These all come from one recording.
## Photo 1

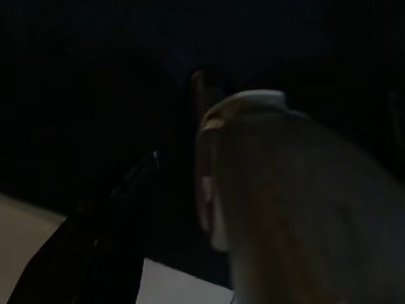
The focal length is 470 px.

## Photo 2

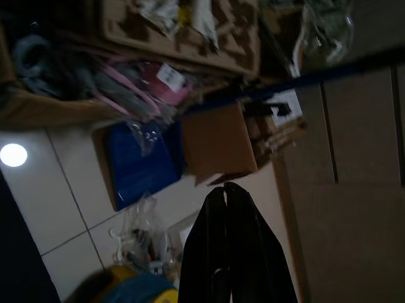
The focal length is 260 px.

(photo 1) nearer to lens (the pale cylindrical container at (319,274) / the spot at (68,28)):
pale cylindrical container at (319,274)
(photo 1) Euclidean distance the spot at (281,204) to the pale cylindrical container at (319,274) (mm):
32
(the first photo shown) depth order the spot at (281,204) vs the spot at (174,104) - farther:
spot at (174,104)
